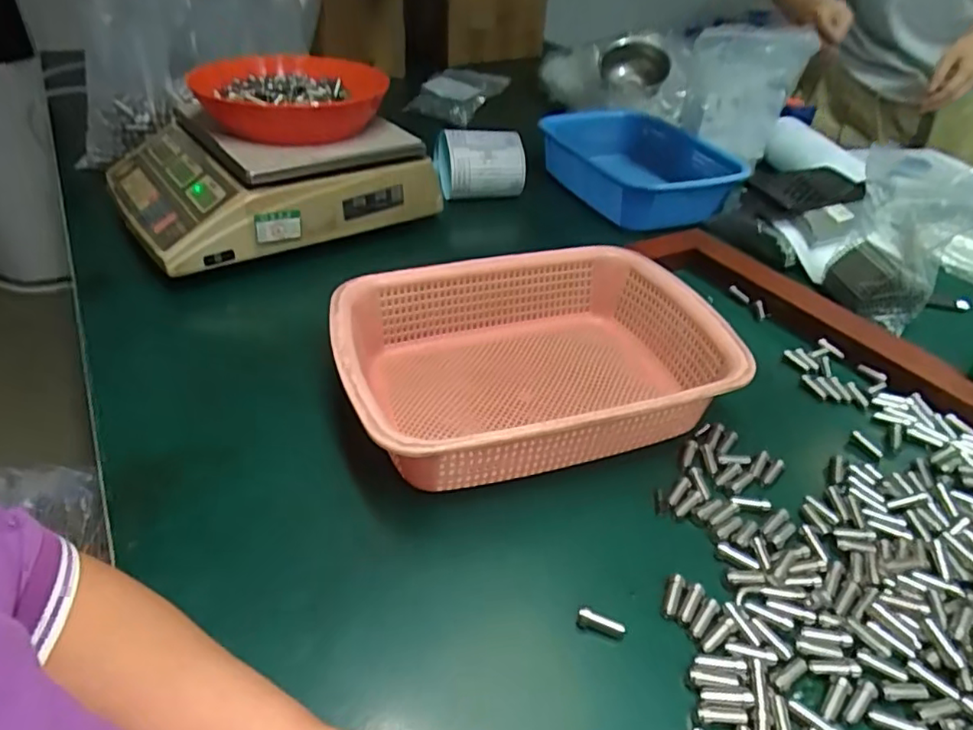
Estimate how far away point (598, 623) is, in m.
0.350
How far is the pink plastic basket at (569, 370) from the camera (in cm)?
48.3
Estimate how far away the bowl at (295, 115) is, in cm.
70.8
